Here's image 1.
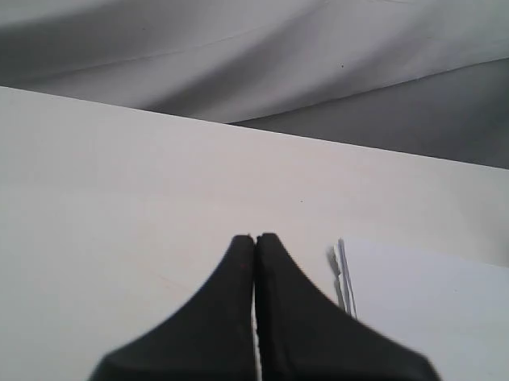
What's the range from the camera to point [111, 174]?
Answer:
490 millimetres
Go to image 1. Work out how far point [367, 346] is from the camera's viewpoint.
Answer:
62 millimetres
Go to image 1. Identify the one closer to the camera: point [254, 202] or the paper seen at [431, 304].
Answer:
the paper seen at [431, 304]
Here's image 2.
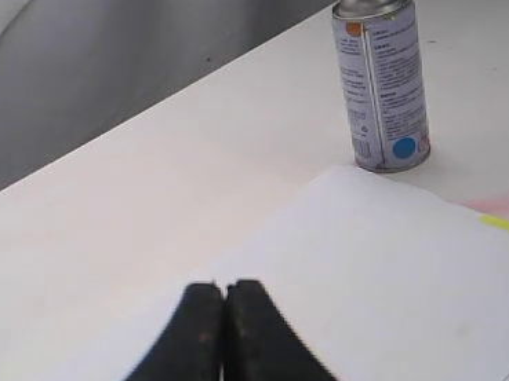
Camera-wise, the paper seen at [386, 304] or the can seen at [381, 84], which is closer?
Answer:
the paper
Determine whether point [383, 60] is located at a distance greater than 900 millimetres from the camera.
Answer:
nope
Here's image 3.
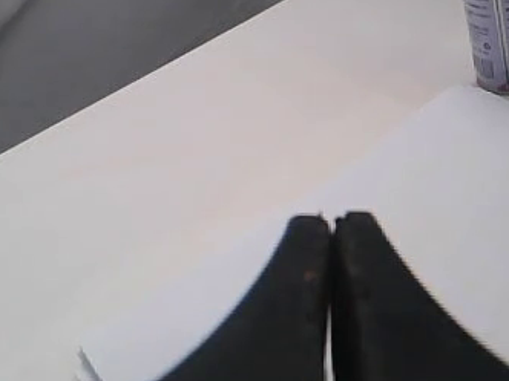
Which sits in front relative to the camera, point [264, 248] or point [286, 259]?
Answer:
point [286, 259]
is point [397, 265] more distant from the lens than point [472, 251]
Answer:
nope
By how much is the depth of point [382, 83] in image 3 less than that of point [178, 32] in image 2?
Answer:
466 millimetres
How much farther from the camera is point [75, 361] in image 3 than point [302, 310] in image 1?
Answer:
370 millimetres
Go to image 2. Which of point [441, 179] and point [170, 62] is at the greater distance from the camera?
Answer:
point [170, 62]
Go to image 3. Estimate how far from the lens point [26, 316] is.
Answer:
491 millimetres
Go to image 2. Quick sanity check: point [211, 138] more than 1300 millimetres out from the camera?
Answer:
nope
